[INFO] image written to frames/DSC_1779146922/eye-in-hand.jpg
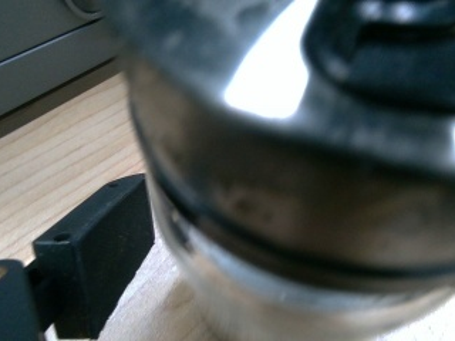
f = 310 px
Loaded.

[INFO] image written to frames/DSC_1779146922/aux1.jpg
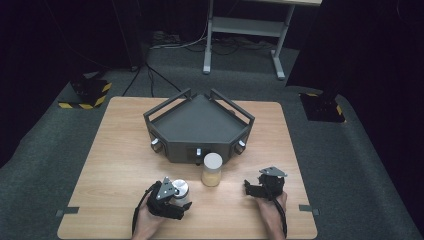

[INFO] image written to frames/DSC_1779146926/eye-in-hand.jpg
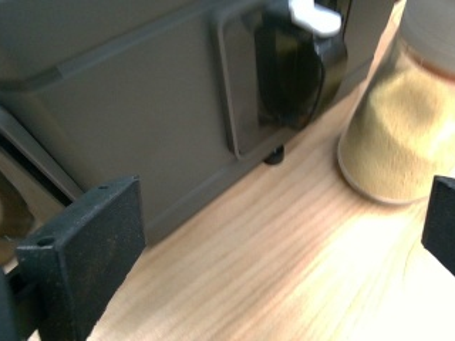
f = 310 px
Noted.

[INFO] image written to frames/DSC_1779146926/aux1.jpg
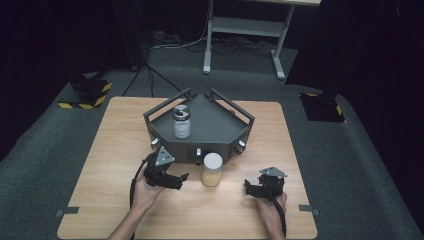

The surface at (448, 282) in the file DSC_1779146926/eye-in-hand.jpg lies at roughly 194 millimetres from the camera.
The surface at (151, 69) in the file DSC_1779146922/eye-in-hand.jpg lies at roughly 192 millimetres from the camera.
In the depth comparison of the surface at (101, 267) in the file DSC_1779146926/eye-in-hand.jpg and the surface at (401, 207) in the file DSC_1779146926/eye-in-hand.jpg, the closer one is the surface at (101, 267) in the file DSC_1779146926/eye-in-hand.jpg.
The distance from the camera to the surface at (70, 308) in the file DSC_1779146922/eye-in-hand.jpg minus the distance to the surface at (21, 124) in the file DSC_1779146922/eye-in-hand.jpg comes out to -108 millimetres.
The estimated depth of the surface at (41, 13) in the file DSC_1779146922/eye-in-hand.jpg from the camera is 159 millimetres.
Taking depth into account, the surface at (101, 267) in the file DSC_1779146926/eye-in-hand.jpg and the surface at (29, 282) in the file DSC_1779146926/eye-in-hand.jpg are 15 millimetres apart.
